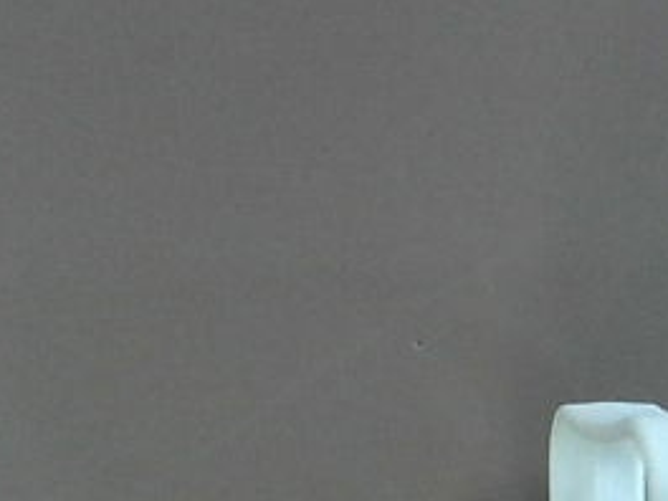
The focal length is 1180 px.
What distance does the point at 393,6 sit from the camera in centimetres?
25.1

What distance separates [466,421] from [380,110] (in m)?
0.067

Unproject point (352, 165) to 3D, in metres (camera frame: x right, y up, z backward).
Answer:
(0.004, 0.017, -0.247)

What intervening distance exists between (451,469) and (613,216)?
6.3 centimetres

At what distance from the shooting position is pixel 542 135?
0.815 ft

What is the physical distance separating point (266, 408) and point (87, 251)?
0.049 metres

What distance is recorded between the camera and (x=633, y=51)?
25.1 cm

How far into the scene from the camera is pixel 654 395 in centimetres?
24.2

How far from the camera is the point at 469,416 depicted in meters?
0.241

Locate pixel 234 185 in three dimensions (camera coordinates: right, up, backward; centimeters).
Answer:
(-2.1, 1.3, -24.6)

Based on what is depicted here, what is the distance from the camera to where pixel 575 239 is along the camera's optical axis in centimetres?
24.6

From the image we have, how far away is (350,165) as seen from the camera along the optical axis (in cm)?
24.7

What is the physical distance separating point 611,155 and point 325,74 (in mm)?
62

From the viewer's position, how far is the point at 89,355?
0.242 meters

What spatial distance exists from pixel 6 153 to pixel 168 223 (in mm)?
36

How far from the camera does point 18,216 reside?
24.5cm

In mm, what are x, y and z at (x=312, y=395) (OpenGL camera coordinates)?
(-4, -30, -242)

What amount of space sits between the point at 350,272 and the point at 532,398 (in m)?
0.046
